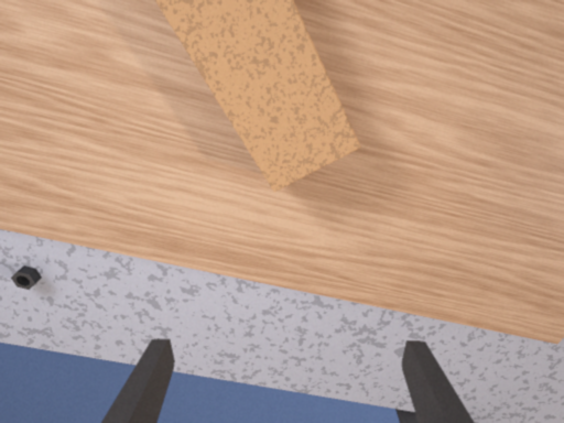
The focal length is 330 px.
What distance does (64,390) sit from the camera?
168.2 cm

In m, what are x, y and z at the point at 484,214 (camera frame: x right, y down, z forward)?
(0.146, 0.002, 0.240)

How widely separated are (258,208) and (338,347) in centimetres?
15.9

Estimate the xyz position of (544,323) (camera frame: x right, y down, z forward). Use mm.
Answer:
(228, 97, 288)

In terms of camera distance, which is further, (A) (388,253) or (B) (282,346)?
(B) (282,346)

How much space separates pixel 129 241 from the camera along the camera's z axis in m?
0.251

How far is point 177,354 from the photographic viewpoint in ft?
1.013

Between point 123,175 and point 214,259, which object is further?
point 214,259

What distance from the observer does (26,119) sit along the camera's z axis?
21.0 centimetres

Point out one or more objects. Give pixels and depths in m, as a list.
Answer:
- nut (25, 278): 0.268 m
- box (266, 82): 0.176 m

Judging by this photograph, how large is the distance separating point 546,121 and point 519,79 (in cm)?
3.6

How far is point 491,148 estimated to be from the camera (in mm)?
218

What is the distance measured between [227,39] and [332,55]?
0.206 feet

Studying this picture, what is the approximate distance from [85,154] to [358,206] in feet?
0.622

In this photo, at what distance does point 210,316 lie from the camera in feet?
0.944

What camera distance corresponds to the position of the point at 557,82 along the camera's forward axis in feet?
0.655

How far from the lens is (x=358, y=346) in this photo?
30.4cm

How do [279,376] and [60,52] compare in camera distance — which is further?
[279,376]
